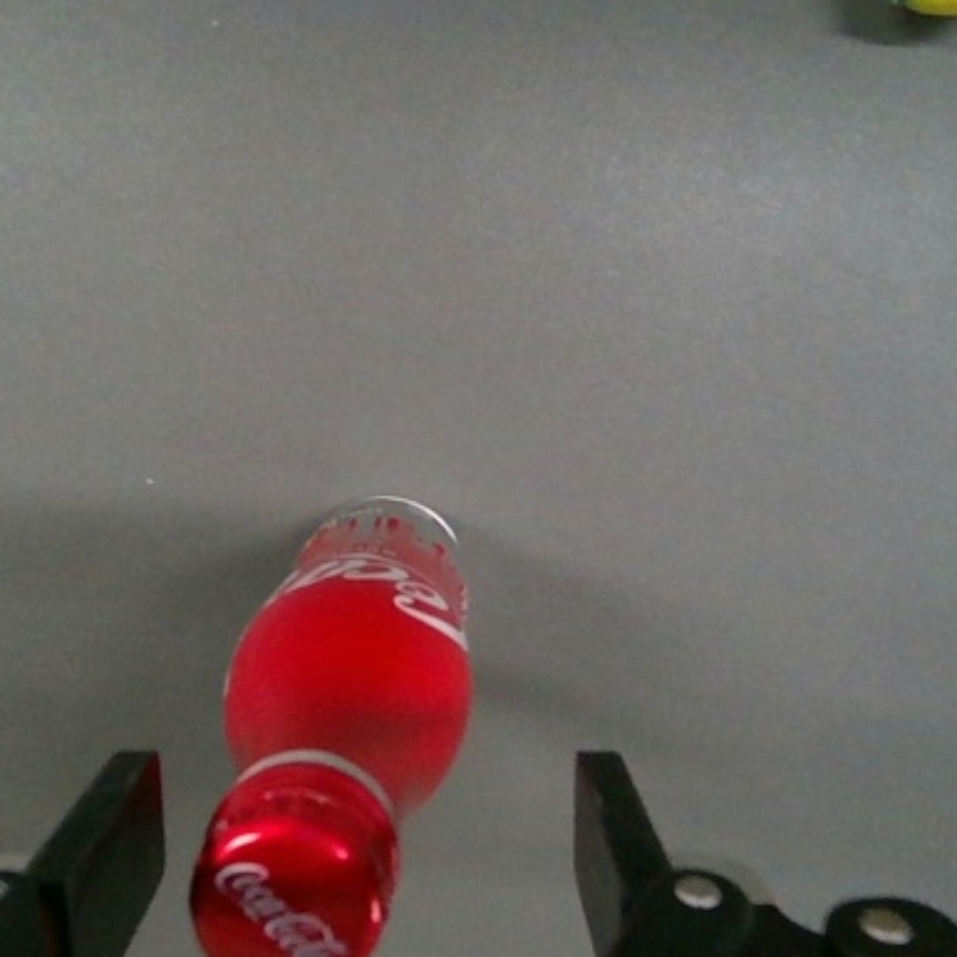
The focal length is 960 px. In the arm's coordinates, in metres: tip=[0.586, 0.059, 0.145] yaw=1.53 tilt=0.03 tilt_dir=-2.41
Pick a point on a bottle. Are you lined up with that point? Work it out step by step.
Bottle: pixel (345, 695)
Going straight down, the gripper lands at: (355, 788)
Error right in the picture ≈ -0.002 m
Error up in the picture ≈ 0.012 m
Picture right, in the arm's axes = (cos(yaw), sin(yaw)) = (cos(1.53), sin(1.53)) = (0.041, 0.999)
Picture up, in the arm's axes = (-sin(yaw), cos(yaw)) = (-0.999, 0.041)
Move = error right × picture right + error up × picture up = -0.002 × (0.041, 0.999) + 0.012 × (-0.999, 0.041) = (-0.012, -0.002) m
Goal = tip + move = (0.586, 0.059) + (-0.012, -0.002) = (0.574, 0.057) m
Distance to move = √((-0.012)² + (-0.002)²) = 0.012 m
Lined up (within 0.02 m)? 0.012 < 0.02, so yes
